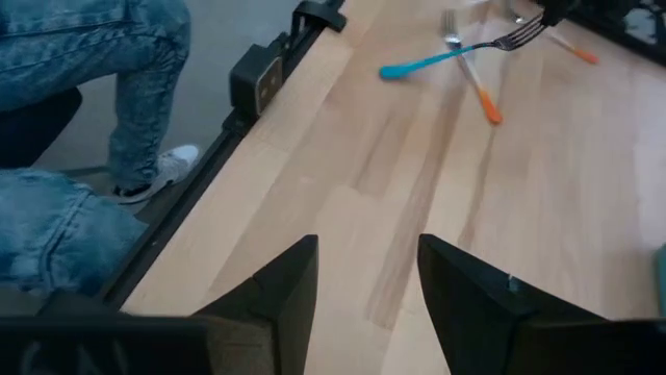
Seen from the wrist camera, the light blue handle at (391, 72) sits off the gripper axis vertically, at 45 mm up.
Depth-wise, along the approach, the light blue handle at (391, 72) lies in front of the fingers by 321 mm.
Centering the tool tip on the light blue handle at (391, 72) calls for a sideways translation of 53 mm to the right.
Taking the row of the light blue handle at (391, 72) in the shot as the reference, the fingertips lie below it.
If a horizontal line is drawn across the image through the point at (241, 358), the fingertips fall above it.
